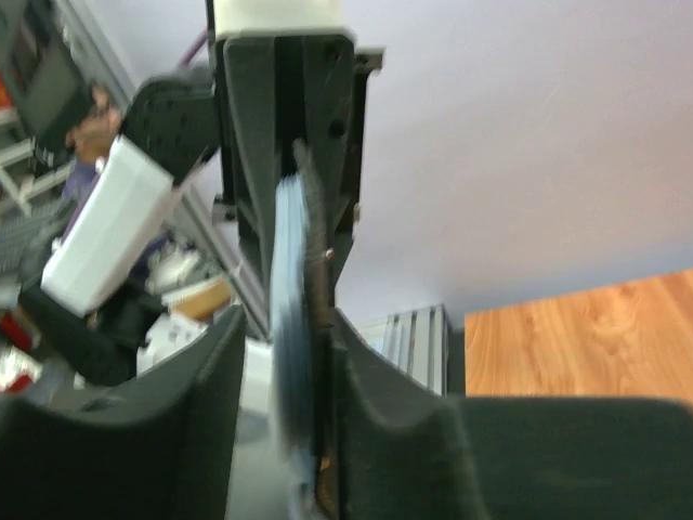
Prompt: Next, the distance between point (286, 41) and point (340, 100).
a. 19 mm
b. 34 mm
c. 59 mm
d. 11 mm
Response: b. 34 mm

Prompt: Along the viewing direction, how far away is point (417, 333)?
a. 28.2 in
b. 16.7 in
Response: a. 28.2 in

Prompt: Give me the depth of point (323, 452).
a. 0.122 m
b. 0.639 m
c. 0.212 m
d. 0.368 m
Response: a. 0.122 m

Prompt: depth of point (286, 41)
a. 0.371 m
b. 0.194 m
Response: b. 0.194 m

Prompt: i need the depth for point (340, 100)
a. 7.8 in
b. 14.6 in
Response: a. 7.8 in

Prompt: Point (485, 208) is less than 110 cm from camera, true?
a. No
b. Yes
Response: b. Yes

